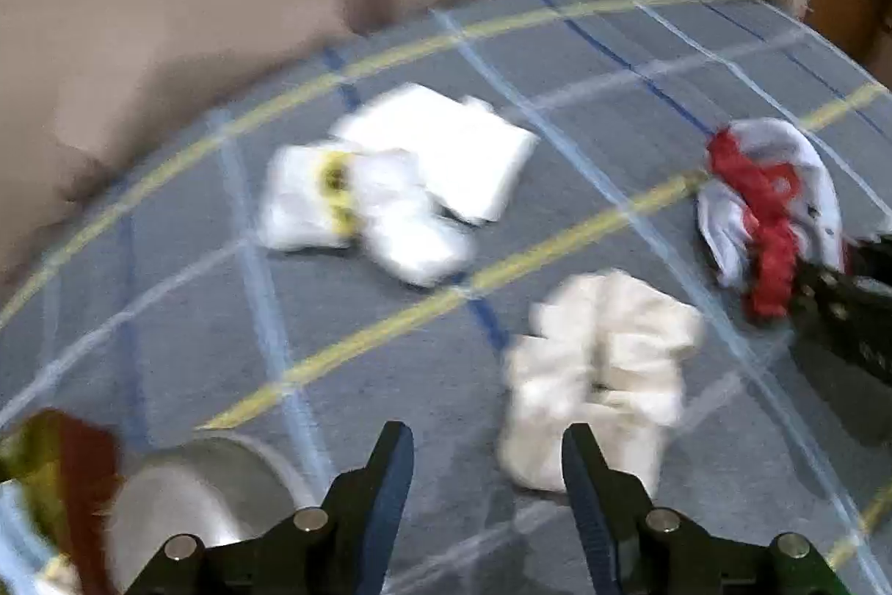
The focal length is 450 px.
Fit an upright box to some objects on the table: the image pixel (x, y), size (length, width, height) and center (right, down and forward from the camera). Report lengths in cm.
white cloth: [401, 231], [6.6, 4.2, 4.7], [-2.2, -3.5, 22.4] cm
white cloth: [304, 203], [6.0, 4.8, 5.0], [-7.7, -5.3, 24.0] cm

